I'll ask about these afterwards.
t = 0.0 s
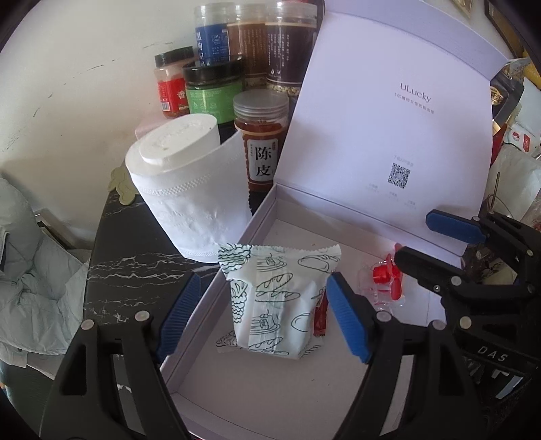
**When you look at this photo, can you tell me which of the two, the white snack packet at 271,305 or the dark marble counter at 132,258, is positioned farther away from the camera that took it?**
The dark marble counter.

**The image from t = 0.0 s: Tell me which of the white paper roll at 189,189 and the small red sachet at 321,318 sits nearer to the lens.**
The white paper roll.

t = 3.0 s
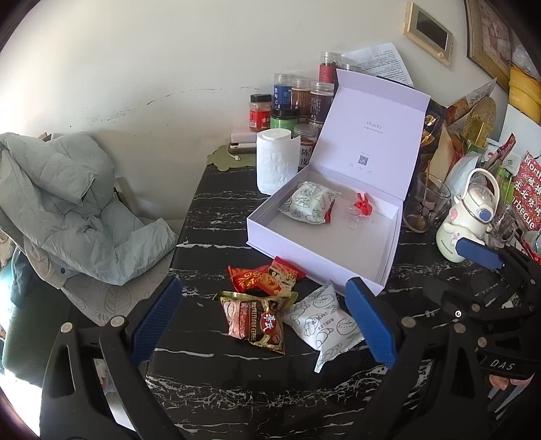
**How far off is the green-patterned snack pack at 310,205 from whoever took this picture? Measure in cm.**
35.5 cm.

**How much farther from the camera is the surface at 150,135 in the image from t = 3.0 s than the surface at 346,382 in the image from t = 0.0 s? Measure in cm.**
47.0 cm.

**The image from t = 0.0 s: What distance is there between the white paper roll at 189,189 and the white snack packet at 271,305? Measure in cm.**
9.6 cm.

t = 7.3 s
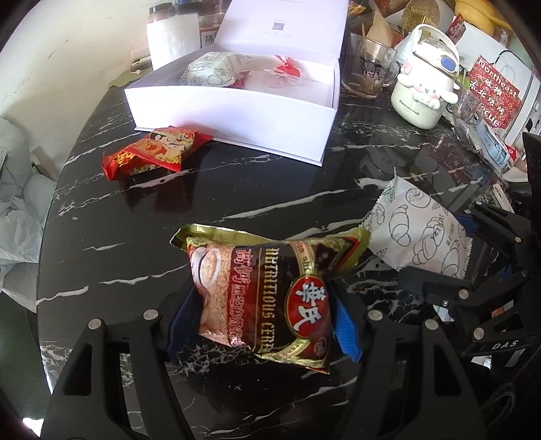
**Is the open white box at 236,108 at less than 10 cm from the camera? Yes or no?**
No.

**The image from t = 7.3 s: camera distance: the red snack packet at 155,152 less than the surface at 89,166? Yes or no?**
Yes.

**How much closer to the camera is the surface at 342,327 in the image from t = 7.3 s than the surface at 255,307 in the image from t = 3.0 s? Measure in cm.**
14.5 cm.

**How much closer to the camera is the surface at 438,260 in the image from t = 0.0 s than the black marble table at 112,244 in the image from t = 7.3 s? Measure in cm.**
4.2 cm.

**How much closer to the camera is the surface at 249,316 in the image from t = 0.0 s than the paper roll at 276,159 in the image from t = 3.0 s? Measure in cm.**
25.5 cm.

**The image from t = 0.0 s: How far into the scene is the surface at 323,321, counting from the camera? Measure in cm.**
16.5 cm.

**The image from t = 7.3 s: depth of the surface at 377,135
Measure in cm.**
22.6 cm.

